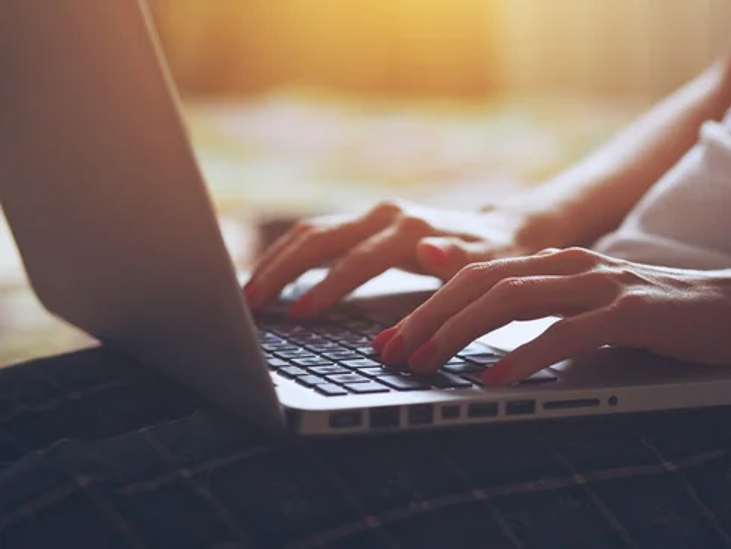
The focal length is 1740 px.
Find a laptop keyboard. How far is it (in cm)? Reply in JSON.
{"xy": [359, 362], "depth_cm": 81.3}
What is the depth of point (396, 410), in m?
0.737
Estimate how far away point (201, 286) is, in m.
0.723
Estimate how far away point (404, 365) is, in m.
0.803
